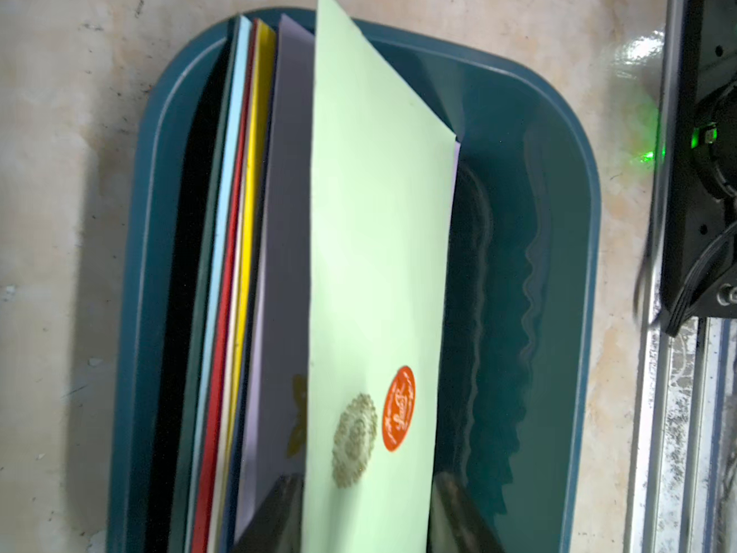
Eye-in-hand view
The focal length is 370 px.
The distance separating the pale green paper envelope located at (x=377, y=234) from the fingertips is 0.063 metres.
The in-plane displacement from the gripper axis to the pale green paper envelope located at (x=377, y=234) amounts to 0.001 metres to the right and 0.053 metres up.
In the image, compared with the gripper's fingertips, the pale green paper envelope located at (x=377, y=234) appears higher.
